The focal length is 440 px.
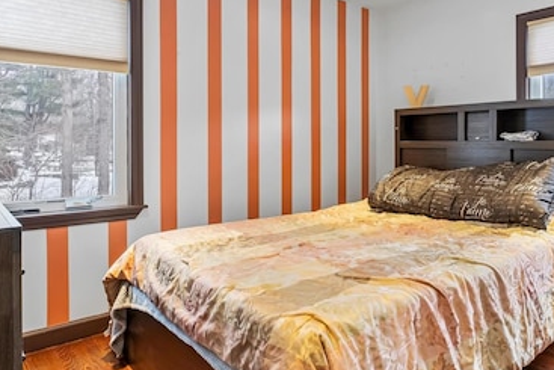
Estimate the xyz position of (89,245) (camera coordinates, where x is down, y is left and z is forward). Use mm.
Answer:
(350, 1094, 2934)

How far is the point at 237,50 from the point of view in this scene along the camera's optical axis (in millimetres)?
3329

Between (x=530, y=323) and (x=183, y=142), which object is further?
(x=183, y=142)

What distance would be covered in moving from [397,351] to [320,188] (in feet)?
8.34

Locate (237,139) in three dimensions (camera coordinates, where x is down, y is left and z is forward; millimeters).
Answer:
(-346, 272, 3389)

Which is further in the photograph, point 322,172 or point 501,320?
point 322,172

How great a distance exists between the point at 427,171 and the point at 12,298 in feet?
9.17

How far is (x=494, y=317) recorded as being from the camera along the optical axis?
1706mm

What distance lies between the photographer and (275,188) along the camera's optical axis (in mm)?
3610

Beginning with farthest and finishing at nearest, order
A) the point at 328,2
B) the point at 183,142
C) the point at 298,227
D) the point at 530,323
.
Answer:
the point at 328,2
the point at 183,142
the point at 298,227
the point at 530,323

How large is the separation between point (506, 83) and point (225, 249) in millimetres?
2415

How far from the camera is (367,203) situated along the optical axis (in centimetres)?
342

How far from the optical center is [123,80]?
9.85 feet

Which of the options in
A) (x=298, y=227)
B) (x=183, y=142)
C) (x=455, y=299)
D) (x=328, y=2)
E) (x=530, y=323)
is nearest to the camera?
(x=455, y=299)

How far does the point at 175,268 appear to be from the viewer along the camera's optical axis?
2025 millimetres

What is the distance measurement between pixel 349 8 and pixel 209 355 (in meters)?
3.30

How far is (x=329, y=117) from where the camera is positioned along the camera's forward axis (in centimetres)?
388

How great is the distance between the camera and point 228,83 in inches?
131

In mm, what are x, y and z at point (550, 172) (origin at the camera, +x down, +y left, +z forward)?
(-67, -1661, 2459)

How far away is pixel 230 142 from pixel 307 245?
1369mm

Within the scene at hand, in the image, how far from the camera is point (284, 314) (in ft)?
4.56

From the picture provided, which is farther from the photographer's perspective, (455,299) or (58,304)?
(58,304)

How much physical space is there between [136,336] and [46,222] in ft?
2.89
